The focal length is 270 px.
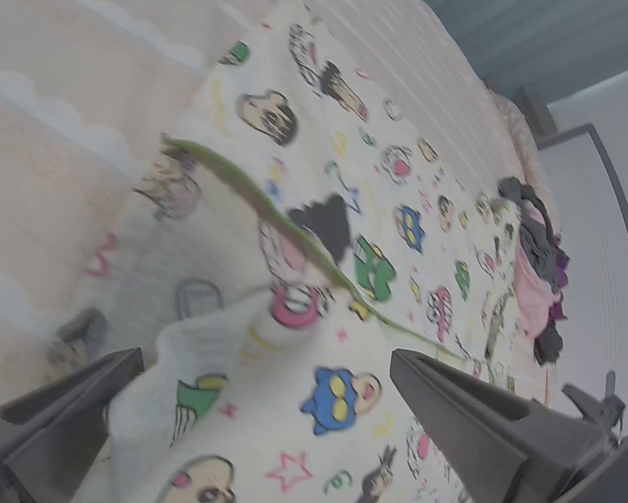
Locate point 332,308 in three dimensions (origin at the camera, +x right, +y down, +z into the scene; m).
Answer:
(0.011, 0.033, 0.160)

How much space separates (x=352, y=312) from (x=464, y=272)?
0.22 metres

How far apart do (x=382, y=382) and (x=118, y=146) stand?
0.21 meters

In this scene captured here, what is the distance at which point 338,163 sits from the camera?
0.20 meters

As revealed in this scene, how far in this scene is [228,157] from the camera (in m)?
0.12

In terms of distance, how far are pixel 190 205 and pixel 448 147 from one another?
40.3 centimetres

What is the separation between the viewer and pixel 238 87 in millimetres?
139

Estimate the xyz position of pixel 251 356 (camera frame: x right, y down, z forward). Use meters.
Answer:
(-0.029, 0.050, 0.125)

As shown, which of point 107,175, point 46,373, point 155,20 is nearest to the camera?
point 46,373

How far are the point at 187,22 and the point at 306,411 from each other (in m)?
0.25

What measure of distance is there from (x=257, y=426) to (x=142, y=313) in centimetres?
7.8

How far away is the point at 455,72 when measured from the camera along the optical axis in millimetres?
646

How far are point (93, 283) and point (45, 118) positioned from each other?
79 millimetres

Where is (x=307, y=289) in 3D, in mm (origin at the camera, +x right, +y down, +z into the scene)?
(-3, 21, 149)

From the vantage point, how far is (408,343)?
207 mm

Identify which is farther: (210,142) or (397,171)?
(397,171)

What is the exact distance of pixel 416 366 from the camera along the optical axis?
0.279ft

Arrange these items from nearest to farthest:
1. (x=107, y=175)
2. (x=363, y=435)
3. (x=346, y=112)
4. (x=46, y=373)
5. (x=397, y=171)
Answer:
(x=46, y=373), (x=107, y=175), (x=363, y=435), (x=346, y=112), (x=397, y=171)

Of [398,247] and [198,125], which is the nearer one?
[198,125]

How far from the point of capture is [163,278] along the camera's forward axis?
10.5cm

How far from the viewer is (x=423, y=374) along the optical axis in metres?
0.08

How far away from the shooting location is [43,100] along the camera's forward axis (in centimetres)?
7.5

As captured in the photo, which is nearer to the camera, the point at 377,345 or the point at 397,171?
the point at 377,345
